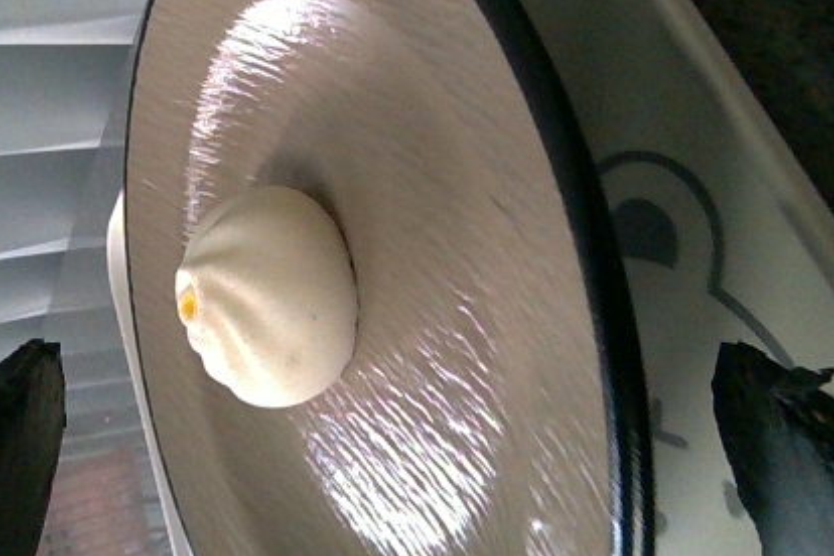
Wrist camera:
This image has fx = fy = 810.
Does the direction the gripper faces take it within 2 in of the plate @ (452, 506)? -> no
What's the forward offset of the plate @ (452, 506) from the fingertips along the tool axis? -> 36 mm
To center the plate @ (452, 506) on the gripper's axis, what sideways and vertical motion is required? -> 23 mm right, 73 mm down
